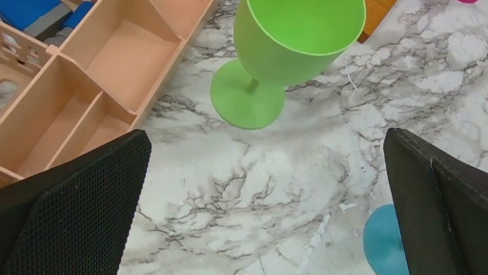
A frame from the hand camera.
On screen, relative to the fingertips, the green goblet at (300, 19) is higher.
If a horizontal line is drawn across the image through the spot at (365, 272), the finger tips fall above it.
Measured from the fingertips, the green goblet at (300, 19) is 7.8 in away.
